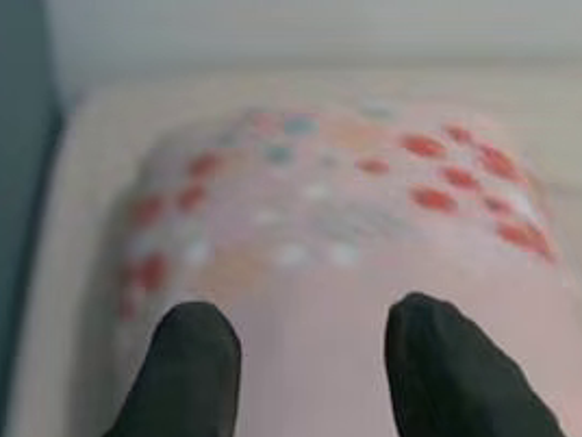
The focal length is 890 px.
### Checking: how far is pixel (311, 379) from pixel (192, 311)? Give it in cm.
36.4

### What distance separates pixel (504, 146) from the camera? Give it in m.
0.717

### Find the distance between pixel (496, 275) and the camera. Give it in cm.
54.1

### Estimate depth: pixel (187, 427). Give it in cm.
7.7

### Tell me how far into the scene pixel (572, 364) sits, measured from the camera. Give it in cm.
48.6

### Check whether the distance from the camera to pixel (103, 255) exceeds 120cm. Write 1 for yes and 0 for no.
0

